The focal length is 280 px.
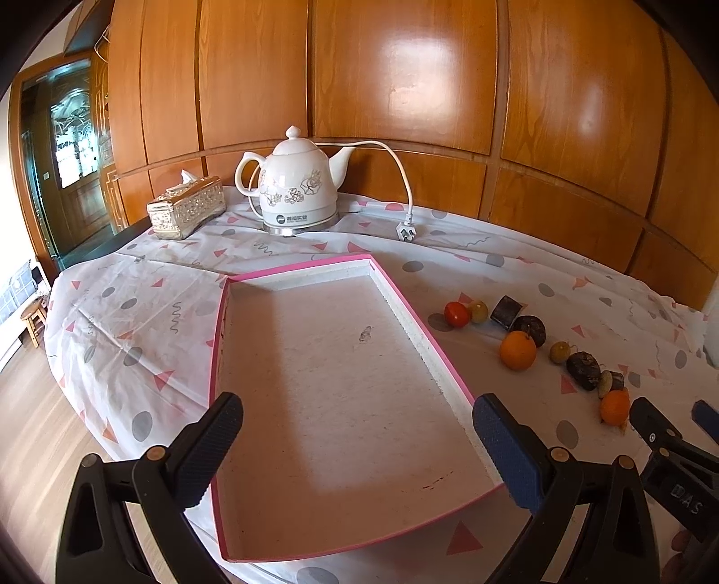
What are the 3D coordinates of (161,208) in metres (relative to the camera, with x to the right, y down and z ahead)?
(-0.415, -0.222, 0.448)

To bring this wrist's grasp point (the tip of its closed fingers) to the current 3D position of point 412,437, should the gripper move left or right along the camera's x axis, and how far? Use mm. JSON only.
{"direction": "right", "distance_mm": 41}

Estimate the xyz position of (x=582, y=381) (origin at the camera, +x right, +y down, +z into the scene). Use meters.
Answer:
(0.242, 0.074, 0.216)

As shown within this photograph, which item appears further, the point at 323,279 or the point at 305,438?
the point at 323,279

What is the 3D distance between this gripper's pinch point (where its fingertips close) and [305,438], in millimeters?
89

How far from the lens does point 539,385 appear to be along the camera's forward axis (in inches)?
8.90

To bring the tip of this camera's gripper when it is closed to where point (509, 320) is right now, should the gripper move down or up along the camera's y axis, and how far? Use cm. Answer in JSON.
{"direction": "up", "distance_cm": 2.6}

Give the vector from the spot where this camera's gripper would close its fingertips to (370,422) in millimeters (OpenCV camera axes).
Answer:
(11, 49, 67)

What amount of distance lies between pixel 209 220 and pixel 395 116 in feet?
1.525

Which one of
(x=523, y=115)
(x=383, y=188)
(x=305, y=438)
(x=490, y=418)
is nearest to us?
(x=490, y=418)

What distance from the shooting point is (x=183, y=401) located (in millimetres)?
203

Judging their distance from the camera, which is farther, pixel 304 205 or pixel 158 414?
pixel 304 205

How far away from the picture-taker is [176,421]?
187 millimetres

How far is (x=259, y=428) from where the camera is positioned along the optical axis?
0.190m

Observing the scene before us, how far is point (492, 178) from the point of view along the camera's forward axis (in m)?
0.433

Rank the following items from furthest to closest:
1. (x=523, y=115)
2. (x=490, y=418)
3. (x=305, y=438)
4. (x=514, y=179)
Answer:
(x=514, y=179), (x=523, y=115), (x=305, y=438), (x=490, y=418)

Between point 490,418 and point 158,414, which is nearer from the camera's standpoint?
point 490,418

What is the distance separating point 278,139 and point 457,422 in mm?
648

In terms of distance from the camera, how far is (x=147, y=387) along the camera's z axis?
20.9 cm

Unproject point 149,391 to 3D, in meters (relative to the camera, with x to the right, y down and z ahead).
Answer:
(-0.203, 0.077, 0.206)

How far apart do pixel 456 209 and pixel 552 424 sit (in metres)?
0.432

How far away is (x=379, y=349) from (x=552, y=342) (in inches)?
8.62

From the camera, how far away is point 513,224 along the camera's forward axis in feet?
1.518

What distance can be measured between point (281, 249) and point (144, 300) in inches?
9.34

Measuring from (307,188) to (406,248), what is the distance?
0.634 feet

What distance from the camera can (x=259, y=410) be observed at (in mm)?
202

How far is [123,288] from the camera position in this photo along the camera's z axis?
0.353 meters
